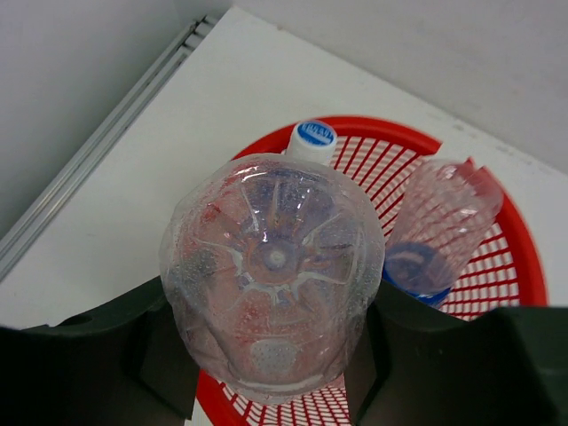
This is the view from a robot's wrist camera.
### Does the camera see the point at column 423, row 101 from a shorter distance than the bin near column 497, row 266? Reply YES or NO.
NO

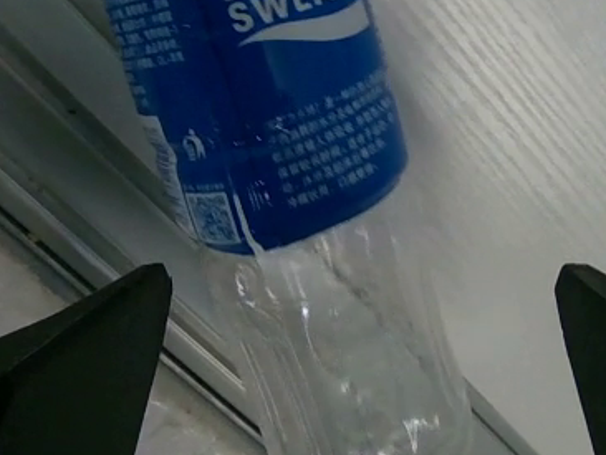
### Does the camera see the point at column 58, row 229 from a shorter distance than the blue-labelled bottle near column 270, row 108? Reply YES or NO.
NO

